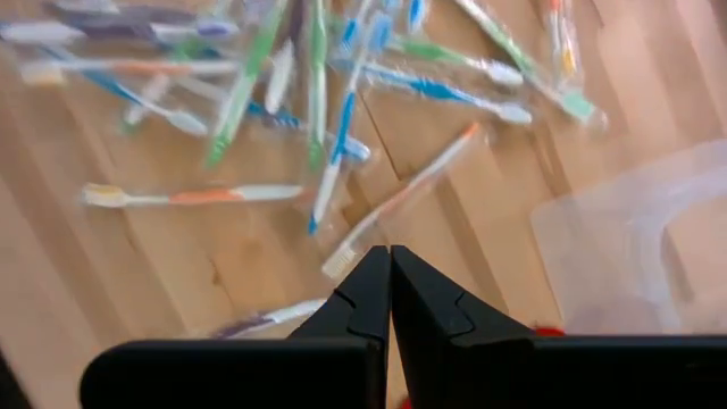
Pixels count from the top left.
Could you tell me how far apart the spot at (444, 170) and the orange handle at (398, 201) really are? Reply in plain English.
The vector from the spot at (444, 170) to the orange handle at (398, 201) has a length of 5.0 centimeters.
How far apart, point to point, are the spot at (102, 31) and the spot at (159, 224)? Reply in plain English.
The distance from the spot at (102, 31) to the spot at (159, 224) is 15.6 centimeters.
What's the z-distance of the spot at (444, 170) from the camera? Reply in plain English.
The distance between the lens and the spot at (444, 170) is 32.6 centimeters.
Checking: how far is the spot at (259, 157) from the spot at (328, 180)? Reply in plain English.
The actual distance between the spot at (259, 157) and the spot at (328, 180) is close to 6.1 centimeters.
